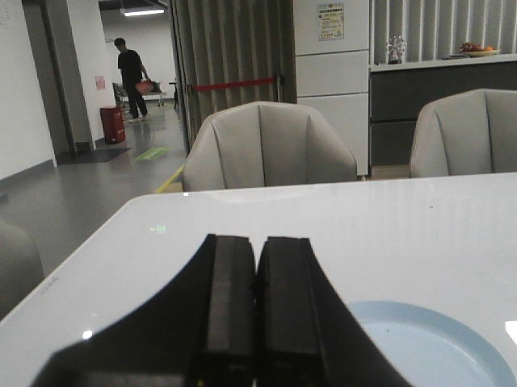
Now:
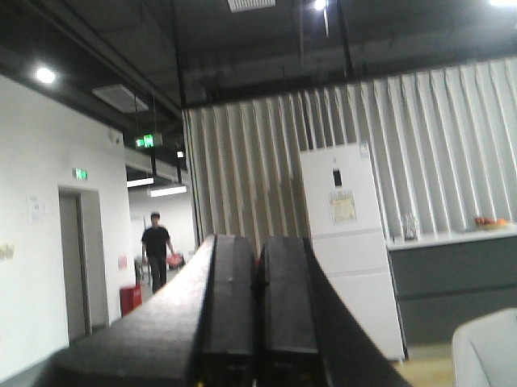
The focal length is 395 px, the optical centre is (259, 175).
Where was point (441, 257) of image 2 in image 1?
[421, 81]
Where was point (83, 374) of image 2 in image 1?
on the gripper
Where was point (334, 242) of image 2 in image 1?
[318, 61]
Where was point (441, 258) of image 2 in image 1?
[421, 82]
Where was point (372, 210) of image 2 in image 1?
[361, 28]
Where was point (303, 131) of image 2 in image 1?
out of view
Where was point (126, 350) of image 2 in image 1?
on the gripper
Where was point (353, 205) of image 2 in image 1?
[342, 21]
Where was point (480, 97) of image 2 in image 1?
out of view
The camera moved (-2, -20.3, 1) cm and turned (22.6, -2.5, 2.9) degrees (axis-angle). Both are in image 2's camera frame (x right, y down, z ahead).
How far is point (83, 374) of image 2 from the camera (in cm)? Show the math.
Same point in image 1: it moves with the camera, so can't triangulate
Depth ≈ 6.2 cm
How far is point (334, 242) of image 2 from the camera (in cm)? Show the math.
Same point in image 1: (318, 61)
Lens distortion: small
Corrected for the turn = (318, 61) rotated by (-22.6, 2.5, -2.9) degrees = (332, 217)
Disparity in y = 217 - 242 = -25 px
Pixels from centre = 217 - 175 = 42 px
Depth = (focal length * move down - pixels from centre * move ahead) / disparity = (395 * (-20.3) - 42 * 1) / (-25) = (-8018.5 - 42) / (-25) = -8060.5 / (-25) = 322.4 cm
